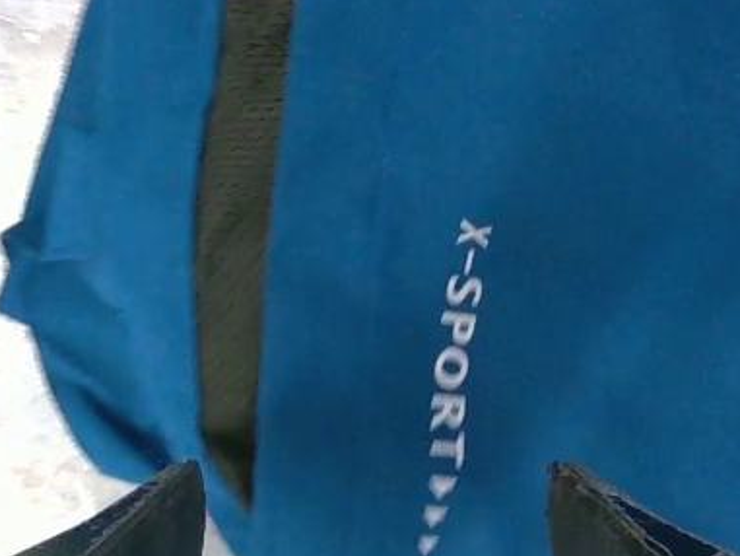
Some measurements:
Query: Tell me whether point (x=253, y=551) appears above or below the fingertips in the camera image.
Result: below
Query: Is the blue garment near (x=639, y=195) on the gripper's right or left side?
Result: right
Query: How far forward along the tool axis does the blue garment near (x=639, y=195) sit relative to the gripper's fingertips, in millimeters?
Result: 56
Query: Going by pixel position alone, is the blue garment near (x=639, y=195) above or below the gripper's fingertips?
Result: above
